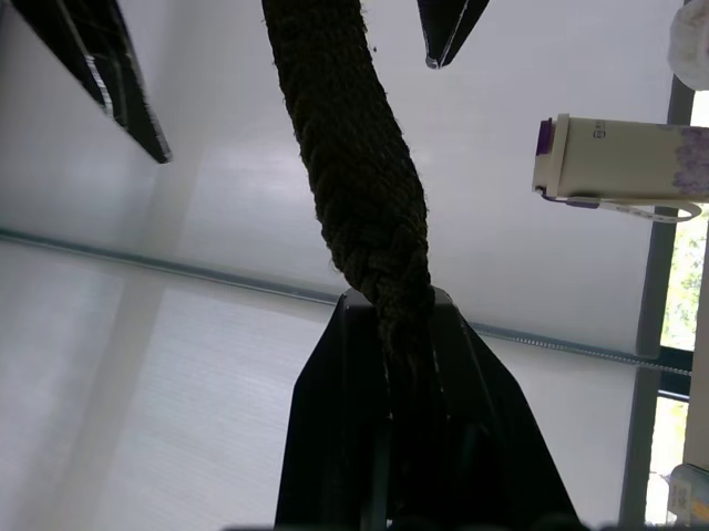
closer: pixel (324, 146) or pixel (260, 168): Pixel (324, 146).
camera depth of pixel (276, 193): 87.3 cm.
camera depth of pixel (193, 384): 90.4 cm.
